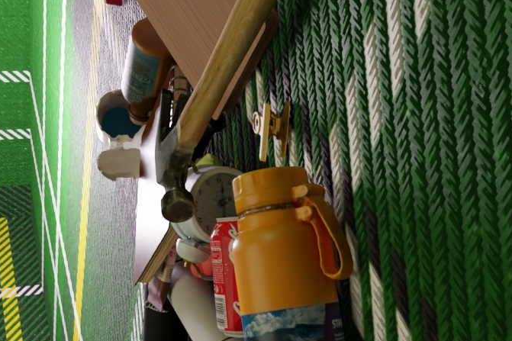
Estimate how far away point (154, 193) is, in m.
0.817
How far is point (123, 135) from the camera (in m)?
0.967
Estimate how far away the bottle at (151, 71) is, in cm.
90.5
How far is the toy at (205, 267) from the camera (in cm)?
76.0
